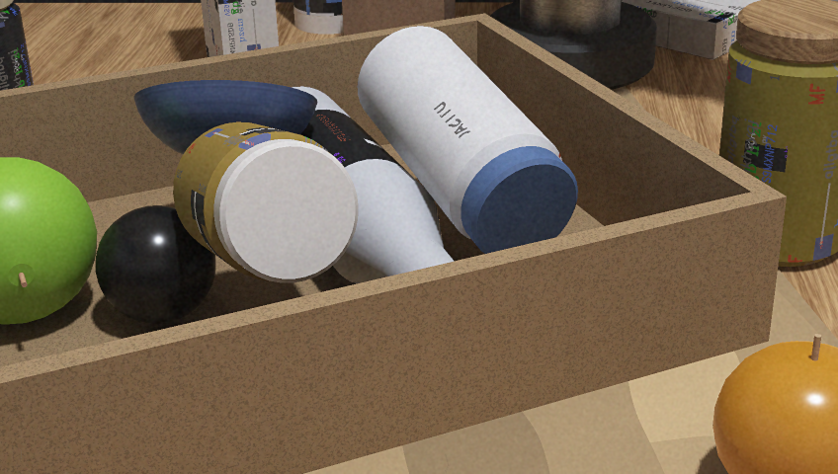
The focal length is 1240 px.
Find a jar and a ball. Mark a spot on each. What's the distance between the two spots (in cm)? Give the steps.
Jar: at (466, 141), depth ≈ 57.4 cm
Ball: at (153, 266), depth ≈ 56.8 cm
Gap in the image plane ≈ 15.5 cm
Depth gap = 57.4 - 56.8 = 0.6 cm
Total distance = √(gap in the image plane² + depth gap²) = √(15.5² + 0.6²) = 15.5 cm
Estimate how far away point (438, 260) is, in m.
0.56
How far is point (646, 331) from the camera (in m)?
0.55
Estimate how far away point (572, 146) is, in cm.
69.6
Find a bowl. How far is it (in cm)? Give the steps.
Pixel: (219, 107)
Edge pixels: (145, 124), (311, 94)
Apparent size = √((311 - 145)² + (124 - 94)²) = 169 px
Physical size ≈ 8.4 cm
Distance = focal length · physical size / apparent size = 1240 · 8.4 / 169 = 61.6 cm
